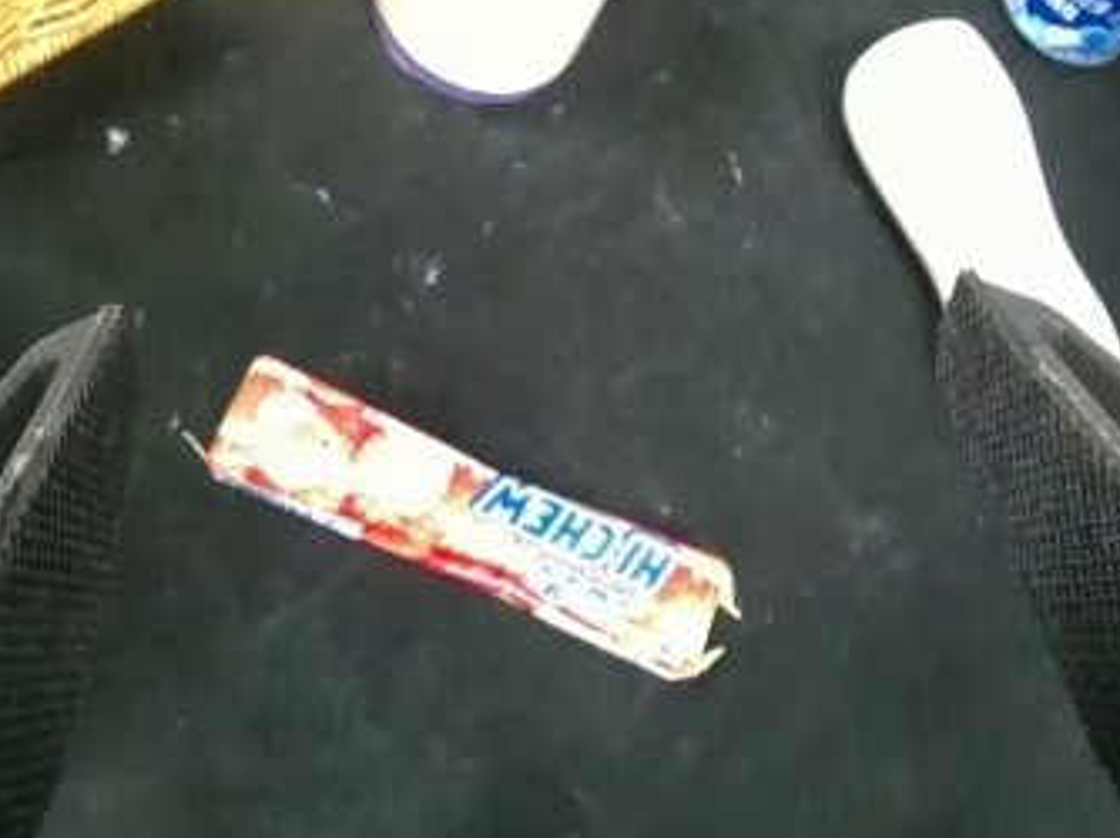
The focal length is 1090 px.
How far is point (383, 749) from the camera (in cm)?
24.9
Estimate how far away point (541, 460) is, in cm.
27.9
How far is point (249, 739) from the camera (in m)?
0.244
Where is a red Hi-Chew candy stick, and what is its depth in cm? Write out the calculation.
Position in the image: (313, 450)
Opposite edges: (230, 412), (708, 624)
Span in pixels = √((708 - 230)² + (624 - 412)²) = 523 px
Actual span ≈ 12.3 cm
Distance from the camera = focal length × actual span / span in pixels = 1090 × 12.3 / 523 = 25.6 cm
